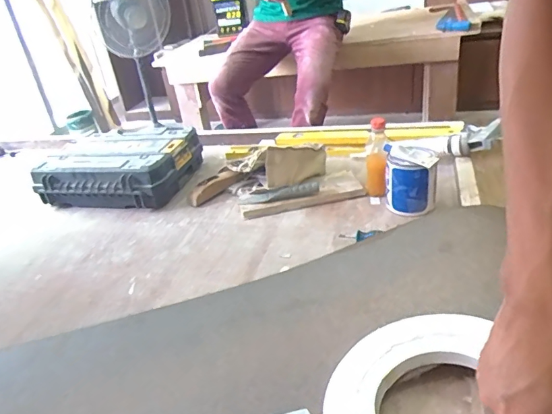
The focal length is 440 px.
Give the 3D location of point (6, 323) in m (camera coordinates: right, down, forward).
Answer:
(-0.475, 0.206, 0.748)

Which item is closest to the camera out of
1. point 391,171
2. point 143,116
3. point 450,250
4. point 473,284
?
point 473,284

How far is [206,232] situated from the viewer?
3.214 feet

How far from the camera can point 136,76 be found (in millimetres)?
2262

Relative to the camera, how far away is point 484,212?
0.841 m

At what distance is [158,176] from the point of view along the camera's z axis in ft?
3.513

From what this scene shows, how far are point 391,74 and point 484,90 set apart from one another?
0.426 metres

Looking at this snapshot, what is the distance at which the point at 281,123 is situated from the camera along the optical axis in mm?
2603

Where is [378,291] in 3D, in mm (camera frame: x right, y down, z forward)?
(166, 138, 738)

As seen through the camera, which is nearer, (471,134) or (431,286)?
(431,286)

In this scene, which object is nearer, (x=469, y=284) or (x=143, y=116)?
(x=469, y=284)

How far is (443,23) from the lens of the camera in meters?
1.601

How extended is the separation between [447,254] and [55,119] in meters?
2.241

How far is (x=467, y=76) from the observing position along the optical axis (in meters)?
2.026

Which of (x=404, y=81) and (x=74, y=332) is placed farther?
(x=404, y=81)

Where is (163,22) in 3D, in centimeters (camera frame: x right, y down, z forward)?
(-60.3, -98.6, 233.3)

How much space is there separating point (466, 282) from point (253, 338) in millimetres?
342

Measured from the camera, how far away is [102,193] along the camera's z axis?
1.066 meters

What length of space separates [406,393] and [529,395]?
281 mm

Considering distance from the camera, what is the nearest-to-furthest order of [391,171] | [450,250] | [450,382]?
[450,382]
[450,250]
[391,171]

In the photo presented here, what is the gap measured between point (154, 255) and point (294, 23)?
107.7 cm

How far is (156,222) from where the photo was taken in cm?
103.4

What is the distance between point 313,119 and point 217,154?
0.348 meters
